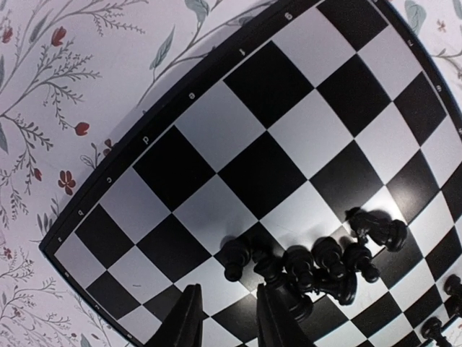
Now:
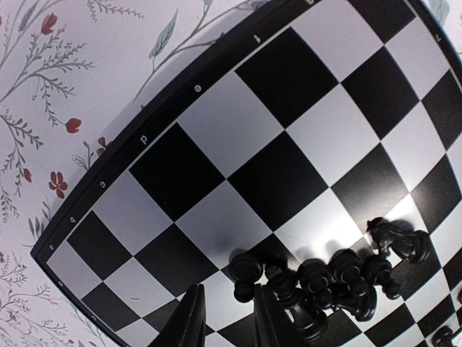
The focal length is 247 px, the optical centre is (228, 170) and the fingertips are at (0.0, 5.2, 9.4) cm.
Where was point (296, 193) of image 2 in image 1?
[278, 185]
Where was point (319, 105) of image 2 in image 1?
[297, 108]
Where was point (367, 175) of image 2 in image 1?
[343, 169]
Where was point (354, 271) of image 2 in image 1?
[334, 256]
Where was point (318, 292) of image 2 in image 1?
[300, 274]
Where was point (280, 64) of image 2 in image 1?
[262, 74]
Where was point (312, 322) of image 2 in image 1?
[297, 305]
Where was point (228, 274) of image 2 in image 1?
[219, 260]
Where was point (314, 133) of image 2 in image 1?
[293, 132]
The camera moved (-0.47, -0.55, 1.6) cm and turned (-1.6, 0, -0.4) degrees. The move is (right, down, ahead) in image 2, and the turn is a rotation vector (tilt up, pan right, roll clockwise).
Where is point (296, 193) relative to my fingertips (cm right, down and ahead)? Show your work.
Match in image 1: (278, 185)
Lens distortion: small
Corrected for the turn = (278, 185) rotated by (1.6, 0, 0.4) degrees = (278, 178)
Disparity in x = 278 - 296 = -18 px
Pixels from centre = 278 - 228 = 50 px
Depth = (focal length * move right - pixels from centre * move ahead) / disparity = (247 * (-0.47) - 50 * 1.6) / (-18) = (-116.09 - 80) / (-18) = -196.09 / (-18) = 10.9 cm
Right of the camera = (x - centre x) * depth / focal length = (296 - 228) * 10.9 / 247 = 3.0 cm
Down from the camera = (y - centre y) * depth / focal length = (193 - 170) * 10.9 / 247 = 1.0 cm
From the fingertips = (right, down, depth) - fingertips = (3.0, 1.0, 10.9) - (0.0, 5.2, 9.4) = (3.0, -4.2, 1.5) cm
Is that point where the fingertips would close? no
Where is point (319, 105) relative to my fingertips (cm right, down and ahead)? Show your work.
Match in image 1: (297, 108)
Lens distortion: too large to triangulate
Depth ≈ 9.4 cm
Right of the camera ≈ 3.7 cm
Down from the camera ≈ -2.7 cm
From the fingertips = (right, down, depth) - fingertips = (3.7, -2.7, 9.4) - (0.0, 5.2, 9.4) = (3.7, -7.9, 0.0) cm
Is that point where the fingertips would close? no
